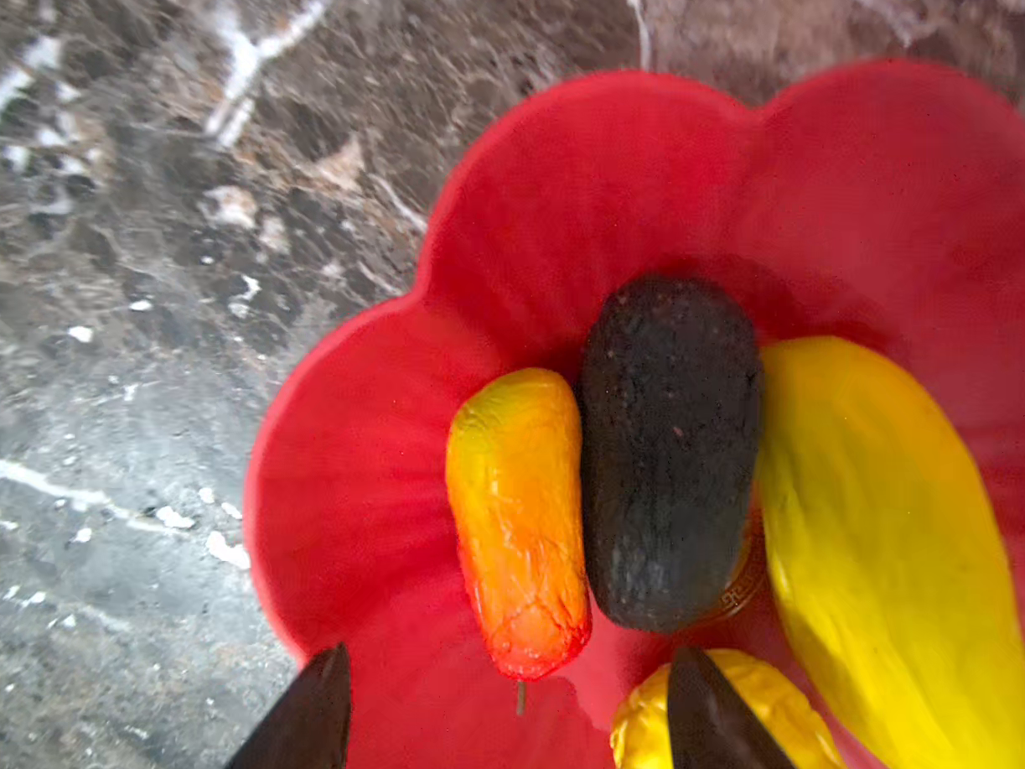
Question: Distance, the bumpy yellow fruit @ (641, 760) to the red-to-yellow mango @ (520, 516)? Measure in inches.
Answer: 2.6 inches

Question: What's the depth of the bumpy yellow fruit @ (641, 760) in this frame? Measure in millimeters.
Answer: 146 millimeters

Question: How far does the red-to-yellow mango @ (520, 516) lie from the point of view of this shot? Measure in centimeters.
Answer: 14.5 centimeters

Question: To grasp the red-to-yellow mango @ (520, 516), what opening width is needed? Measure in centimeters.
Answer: 3.3 centimeters

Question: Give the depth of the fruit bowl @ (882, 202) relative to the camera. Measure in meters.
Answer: 0.150 meters

